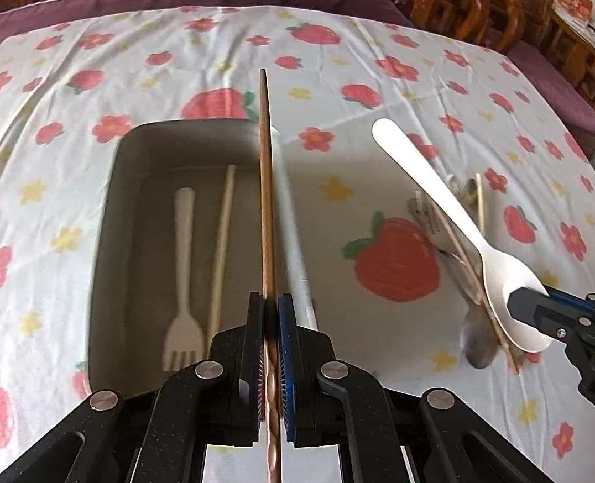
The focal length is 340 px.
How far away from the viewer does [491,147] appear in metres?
0.377

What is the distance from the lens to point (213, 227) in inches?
10.04

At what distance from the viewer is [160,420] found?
0.205 feet

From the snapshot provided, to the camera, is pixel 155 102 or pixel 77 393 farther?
pixel 155 102

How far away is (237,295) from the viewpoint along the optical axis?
0.232 m

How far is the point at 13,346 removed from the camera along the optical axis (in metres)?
0.176

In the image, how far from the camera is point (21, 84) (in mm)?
316

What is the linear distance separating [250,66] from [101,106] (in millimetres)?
188

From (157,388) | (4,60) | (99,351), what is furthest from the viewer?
(4,60)

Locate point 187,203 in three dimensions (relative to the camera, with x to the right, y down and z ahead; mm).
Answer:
(-86, -30, 256)

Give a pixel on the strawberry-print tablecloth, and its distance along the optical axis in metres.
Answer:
(12, 185), 0.241 metres

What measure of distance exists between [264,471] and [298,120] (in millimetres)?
313

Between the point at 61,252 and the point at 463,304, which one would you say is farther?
the point at 463,304

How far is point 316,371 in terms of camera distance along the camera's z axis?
0.083 metres

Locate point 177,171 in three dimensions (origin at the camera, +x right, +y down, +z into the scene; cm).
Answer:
(-10.2, -6.0, 27.4)

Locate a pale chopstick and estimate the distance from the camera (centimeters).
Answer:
(223, 241), 24.9 centimeters

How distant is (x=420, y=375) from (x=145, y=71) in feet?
1.412

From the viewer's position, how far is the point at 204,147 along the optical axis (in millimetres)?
262

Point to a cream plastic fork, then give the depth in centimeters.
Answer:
[183,263], 23.4 centimeters

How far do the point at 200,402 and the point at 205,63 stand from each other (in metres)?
0.406
